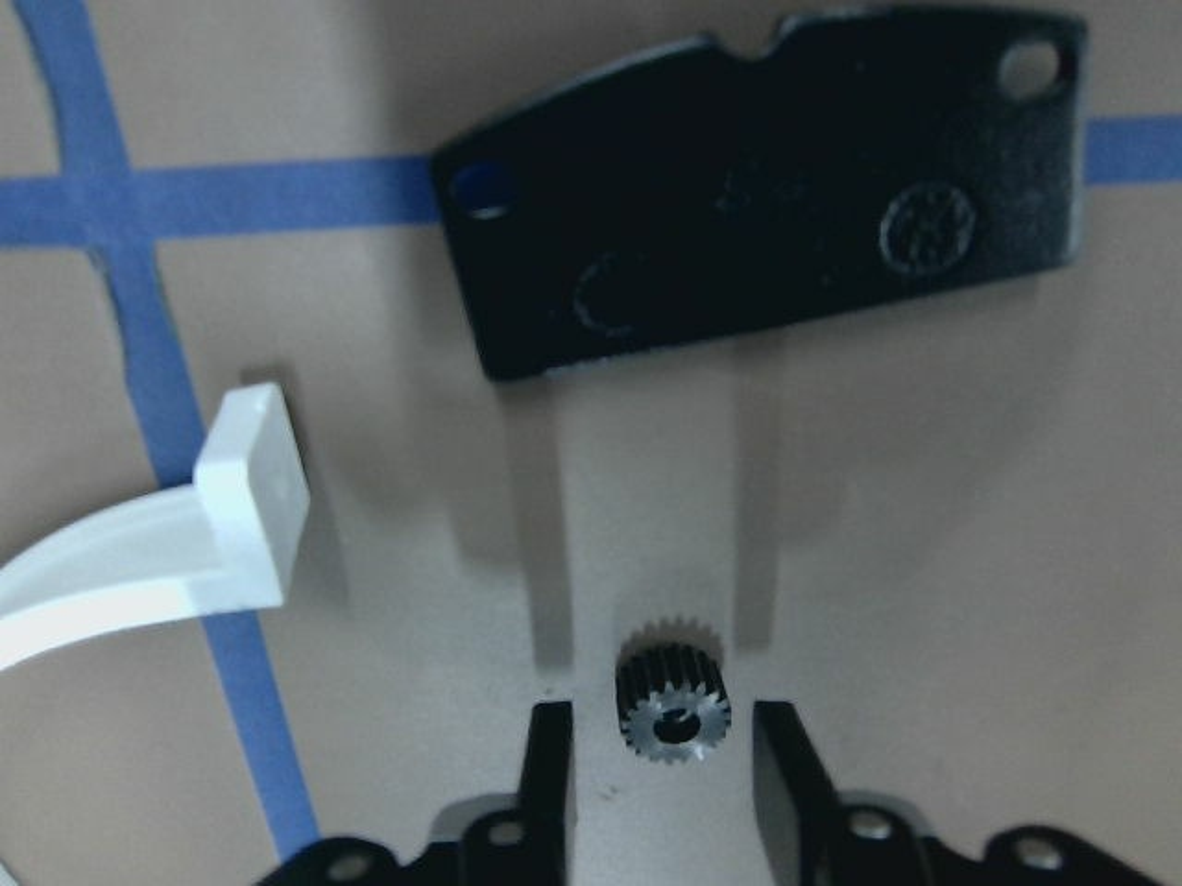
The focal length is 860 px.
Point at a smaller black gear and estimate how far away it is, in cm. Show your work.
Location: (671, 693)
Edge pixels: (674, 645), (674, 761)
Span in pixels = 761 - 645 = 116 px
True span ≈ 2.1 cm
Depth = focal length · true span / span in pixels = 860 · 2.1 / 116 = 15.6 cm
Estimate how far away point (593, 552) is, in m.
0.15
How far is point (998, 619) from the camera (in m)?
0.17
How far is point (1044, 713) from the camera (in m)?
0.18
